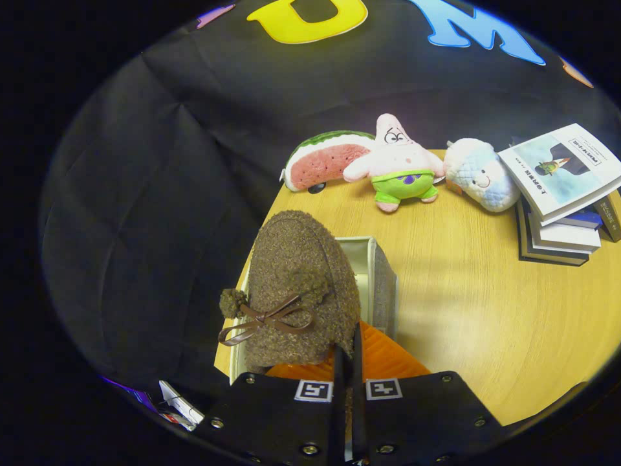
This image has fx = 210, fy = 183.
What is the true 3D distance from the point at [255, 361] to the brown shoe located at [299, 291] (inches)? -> 2.3 inches
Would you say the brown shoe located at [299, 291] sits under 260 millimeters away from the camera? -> Yes
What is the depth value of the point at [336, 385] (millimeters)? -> 65 millimeters
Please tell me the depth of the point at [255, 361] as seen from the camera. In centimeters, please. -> 10.2 centimeters
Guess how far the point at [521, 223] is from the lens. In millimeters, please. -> 247 millimeters
